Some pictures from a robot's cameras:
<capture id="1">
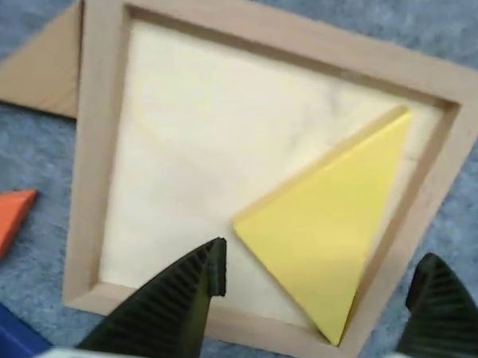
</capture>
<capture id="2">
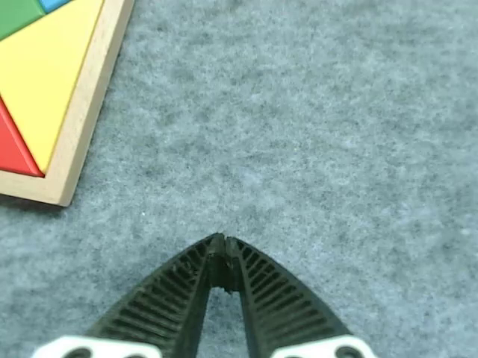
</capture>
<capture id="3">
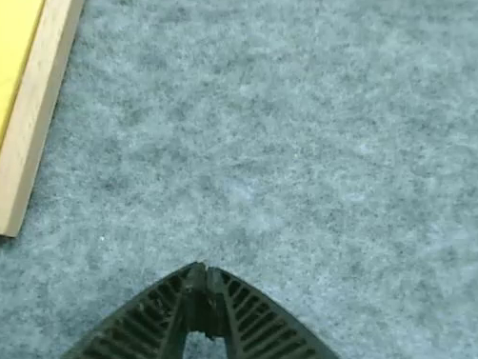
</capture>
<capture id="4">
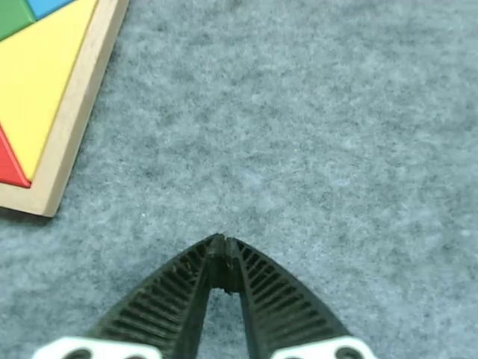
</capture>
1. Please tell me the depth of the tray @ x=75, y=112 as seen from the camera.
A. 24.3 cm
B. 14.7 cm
B.
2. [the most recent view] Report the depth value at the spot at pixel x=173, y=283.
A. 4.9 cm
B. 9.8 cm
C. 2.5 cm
B.
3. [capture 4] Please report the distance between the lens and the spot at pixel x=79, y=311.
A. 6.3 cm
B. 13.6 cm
B.
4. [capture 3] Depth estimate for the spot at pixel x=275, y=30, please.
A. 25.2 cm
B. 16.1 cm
B.
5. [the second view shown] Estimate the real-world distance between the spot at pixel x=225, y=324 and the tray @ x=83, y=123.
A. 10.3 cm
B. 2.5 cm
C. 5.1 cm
A.
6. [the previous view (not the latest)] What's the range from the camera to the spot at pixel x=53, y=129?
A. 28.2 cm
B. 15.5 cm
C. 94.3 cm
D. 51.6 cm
B.
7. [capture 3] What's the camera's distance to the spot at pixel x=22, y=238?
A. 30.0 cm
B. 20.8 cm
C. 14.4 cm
C.
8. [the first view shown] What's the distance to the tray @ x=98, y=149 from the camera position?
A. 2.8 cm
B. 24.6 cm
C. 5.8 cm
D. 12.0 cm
D.
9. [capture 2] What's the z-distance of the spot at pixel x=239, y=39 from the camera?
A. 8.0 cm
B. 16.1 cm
B.
